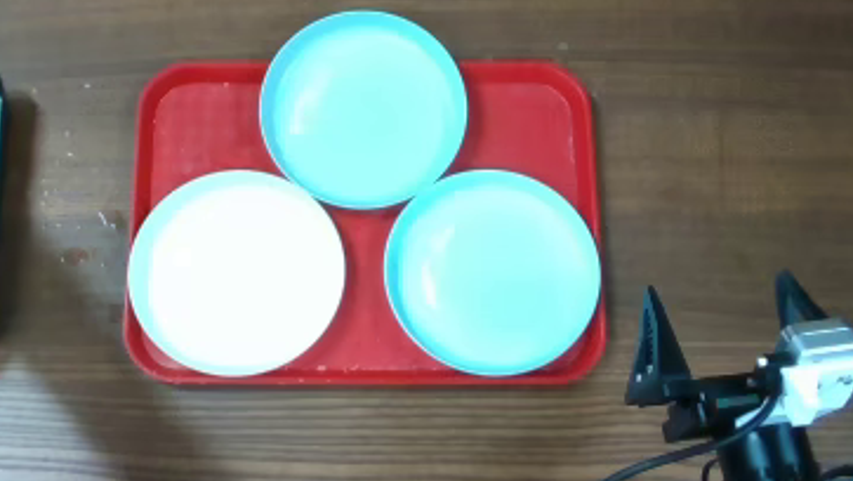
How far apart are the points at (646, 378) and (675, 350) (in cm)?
3.9
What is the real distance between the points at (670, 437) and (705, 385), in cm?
5.9
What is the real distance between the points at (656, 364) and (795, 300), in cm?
12.2
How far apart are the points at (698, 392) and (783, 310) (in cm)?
12.2
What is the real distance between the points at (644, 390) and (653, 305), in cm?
5.8
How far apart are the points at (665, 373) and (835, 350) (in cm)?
11.8
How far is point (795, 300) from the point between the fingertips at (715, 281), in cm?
5.4
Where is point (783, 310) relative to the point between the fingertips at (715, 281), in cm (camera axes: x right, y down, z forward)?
5.0, 2.0, 0.6
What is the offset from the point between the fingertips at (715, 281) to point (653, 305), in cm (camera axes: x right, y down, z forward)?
-4.9, 1.6, -2.4
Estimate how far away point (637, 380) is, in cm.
72.6
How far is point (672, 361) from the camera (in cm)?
68.6
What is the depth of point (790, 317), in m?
0.748
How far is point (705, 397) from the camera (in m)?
0.676
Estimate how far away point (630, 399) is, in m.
0.731
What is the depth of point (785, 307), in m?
0.747
